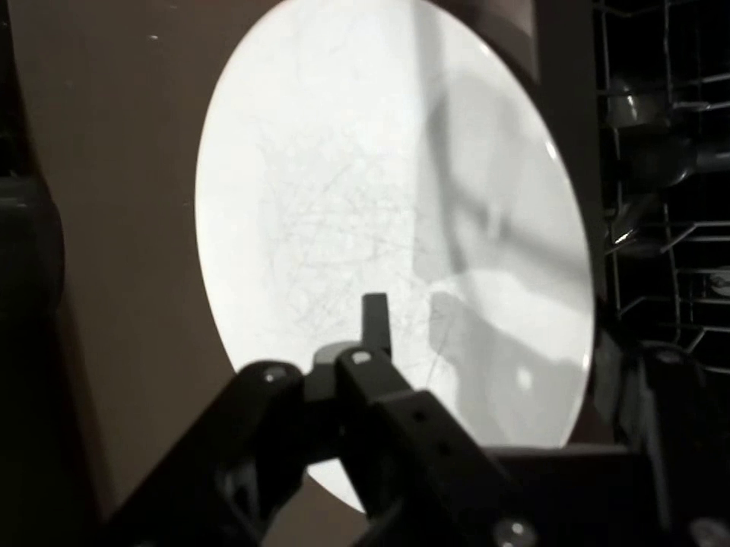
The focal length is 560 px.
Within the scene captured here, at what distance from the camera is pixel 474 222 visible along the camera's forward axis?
0.524ft

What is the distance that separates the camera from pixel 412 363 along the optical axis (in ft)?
0.624

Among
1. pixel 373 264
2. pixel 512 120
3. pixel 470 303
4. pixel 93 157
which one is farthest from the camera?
pixel 93 157

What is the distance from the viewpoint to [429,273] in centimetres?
17.8

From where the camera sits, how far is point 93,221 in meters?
0.438

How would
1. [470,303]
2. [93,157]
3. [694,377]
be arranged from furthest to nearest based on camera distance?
[93,157] > [470,303] > [694,377]

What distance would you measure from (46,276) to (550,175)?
49.3 cm

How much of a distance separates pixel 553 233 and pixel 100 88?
345 millimetres

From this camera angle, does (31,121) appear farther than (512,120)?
Yes

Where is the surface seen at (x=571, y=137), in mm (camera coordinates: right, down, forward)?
(65, -43, 173)

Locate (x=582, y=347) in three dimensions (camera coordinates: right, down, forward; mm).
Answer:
(57, 19, 144)

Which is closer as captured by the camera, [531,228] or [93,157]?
[531,228]

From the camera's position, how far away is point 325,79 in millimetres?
186

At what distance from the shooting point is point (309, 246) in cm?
21.6

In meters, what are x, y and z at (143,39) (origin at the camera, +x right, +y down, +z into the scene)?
(-0.126, -0.134, 0.322)

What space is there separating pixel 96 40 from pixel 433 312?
0.317m

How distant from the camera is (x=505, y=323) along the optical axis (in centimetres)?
16.0

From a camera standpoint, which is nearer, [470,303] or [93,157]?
[470,303]

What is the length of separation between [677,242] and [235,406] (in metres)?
0.415

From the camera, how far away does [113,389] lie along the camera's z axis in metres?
0.488

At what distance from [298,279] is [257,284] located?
26 mm

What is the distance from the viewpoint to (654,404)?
10.0cm

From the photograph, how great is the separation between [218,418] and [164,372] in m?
0.325
